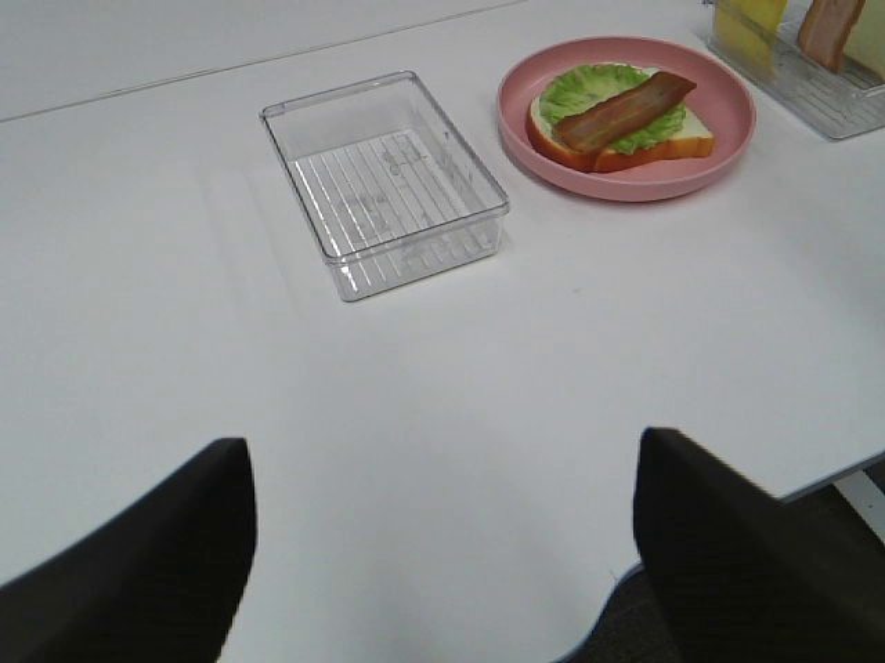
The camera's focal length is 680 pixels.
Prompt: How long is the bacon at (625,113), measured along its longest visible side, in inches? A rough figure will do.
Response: 5 in.

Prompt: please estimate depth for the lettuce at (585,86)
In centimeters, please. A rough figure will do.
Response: 59 cm.

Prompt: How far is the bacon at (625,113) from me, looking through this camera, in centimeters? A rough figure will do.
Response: 54 cm.

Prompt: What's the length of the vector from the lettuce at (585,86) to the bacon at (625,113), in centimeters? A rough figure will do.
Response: 6 cm.

